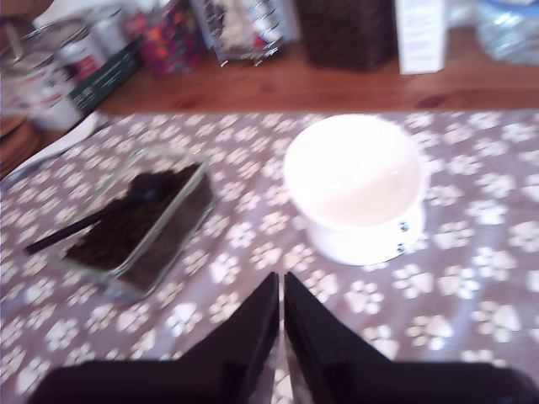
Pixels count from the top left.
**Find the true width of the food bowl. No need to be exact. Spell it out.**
twelve centimetres

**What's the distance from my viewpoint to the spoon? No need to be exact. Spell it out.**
forty-two centimetres

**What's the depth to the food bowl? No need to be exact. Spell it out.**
thirty-nine centimetres

